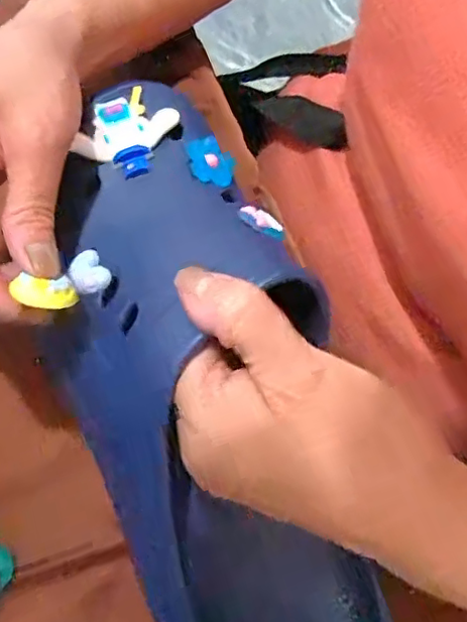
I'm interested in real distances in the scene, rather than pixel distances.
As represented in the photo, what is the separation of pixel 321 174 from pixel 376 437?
0.575 feet

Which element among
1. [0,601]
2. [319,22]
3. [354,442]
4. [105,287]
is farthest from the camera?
[319,22]

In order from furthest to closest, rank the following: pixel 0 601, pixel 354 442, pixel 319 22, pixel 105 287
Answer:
1. pixel 319 22
2. pixel 0 601
3. pixel 105 287
4. pixel 354 442

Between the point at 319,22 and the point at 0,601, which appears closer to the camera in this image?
the point at 0,601

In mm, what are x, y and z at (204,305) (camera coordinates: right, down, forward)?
(-10, -4, 198)

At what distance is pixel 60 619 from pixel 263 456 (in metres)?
0.135

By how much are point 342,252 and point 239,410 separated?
0.161 metres

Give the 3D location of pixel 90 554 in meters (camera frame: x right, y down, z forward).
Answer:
(-0.064, 0.101, 0.279)

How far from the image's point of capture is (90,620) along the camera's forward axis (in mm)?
275

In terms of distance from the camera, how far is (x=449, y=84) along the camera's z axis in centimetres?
23.3

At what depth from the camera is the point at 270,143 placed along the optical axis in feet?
1.147

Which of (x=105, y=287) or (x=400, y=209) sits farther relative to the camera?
(x=400, y=209)

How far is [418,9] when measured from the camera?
0.235 m

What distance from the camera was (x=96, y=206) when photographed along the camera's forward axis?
0.245 meters

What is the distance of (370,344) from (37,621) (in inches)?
7.87

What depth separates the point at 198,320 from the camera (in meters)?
0.199

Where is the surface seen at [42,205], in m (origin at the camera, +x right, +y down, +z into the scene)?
(-0.070, -0.039, 0.208)

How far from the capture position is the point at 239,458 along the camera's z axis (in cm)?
20.4

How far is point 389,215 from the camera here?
29.9 centimetres

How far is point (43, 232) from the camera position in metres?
0.209

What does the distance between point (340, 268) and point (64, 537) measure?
0.620 ft

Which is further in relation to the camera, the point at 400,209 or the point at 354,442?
the point at 400,209

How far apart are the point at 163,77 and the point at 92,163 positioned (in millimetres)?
110
